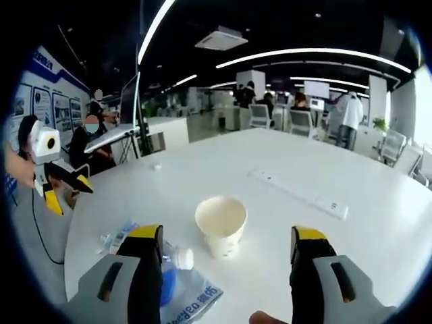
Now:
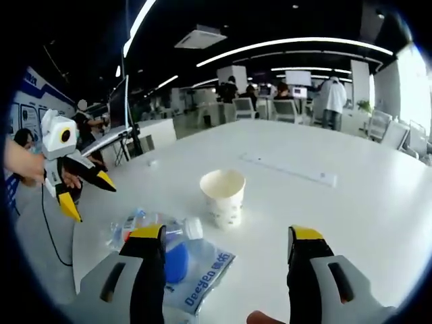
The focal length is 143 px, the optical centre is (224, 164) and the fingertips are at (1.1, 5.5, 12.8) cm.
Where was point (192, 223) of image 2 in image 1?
[183, 253]
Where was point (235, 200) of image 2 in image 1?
[232, 238]
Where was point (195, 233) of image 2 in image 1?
[184, 264]
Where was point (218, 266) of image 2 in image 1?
[204, 300]
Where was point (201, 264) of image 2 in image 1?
[187, 293]
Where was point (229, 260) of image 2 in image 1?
[217, 296]
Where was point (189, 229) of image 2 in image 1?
[178, 259]
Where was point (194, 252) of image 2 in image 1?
[182, 279]
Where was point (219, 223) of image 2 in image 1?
[213, 253]
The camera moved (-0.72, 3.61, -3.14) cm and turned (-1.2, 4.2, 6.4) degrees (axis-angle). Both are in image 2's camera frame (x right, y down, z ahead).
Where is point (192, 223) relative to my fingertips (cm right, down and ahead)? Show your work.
Same point in image 1: (183, 253)
Lens distortion: too large to triangulate
Depth by eye ~ 17.4 cm
Right of the camera ~ -4.1 cm
Down from the camera ~ 7.7 cm
Offset = (right, down, depth) - fingertips = (-4.1, 7.7, 17.4) - (1.1, 5.5, 12.8) = (-5.2, 2.2, 4.6) cm
Would closing now pinch that exact spot? no
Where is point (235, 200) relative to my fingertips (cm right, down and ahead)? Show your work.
Same point in image 1: (232, 238)
Lens distortion: too large to triangulate
Depth by eye ~ 18.5 cm
Right of the camera ~ 1.5 cm
Down from the camera ~ 4.8 cm
Offset = (right, down, depth) - fingertips = (1.5, 4.8, 18.5) - (1.1, 5.5, 12.8) = (0.4, -0.7, 5.7) cm
Would closing now pinch that exact spot? no
